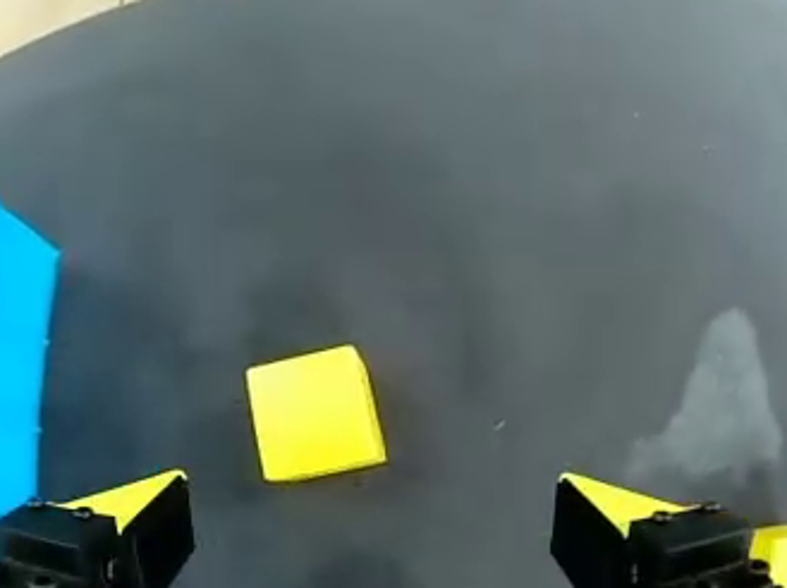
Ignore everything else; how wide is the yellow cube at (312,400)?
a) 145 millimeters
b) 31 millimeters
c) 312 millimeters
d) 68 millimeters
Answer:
b
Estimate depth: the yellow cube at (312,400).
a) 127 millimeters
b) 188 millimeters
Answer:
a
